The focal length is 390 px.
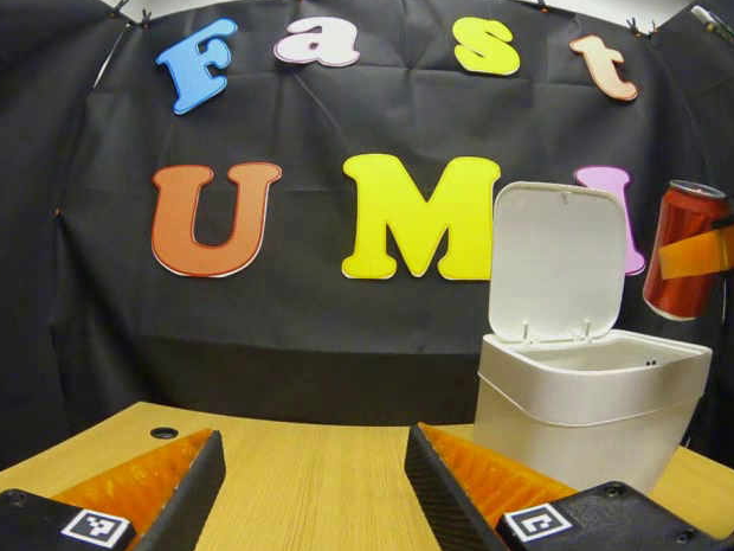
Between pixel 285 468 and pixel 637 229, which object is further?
pixel 637 229

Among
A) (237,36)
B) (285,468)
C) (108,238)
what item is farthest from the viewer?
(237,36)

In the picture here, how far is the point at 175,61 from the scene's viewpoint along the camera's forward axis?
765 millimetres

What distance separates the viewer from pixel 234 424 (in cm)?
66.4

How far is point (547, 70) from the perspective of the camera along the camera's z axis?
0.787m

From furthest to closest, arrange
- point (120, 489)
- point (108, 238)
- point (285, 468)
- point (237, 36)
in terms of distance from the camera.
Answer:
point (237, 36)
point (108, 238)
point (285, 468)
point (120, 489)

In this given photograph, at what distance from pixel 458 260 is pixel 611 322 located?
409 mm

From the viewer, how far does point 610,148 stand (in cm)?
75.8

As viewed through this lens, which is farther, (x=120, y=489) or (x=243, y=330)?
(x=243, y=330)

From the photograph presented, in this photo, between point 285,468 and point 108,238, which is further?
point 108,238

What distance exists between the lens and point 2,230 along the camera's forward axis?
0.504 meters

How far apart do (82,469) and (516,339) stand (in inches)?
24.60

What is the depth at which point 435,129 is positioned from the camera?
0.786m

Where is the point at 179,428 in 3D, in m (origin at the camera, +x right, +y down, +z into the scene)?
(-0.350, 0.336, 0.605)

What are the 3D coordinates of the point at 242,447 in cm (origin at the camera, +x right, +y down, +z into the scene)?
(-20.9, 34.2, 57.2)

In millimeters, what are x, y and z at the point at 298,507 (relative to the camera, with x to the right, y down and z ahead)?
(-79, 348, 407)

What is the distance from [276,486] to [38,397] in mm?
620

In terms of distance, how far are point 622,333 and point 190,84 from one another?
3.419ft

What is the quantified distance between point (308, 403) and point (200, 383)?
0.232 metres

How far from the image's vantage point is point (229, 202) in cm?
75.2

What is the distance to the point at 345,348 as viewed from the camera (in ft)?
2.386

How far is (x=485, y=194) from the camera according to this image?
2.531ft

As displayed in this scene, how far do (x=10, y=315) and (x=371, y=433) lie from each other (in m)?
0.813
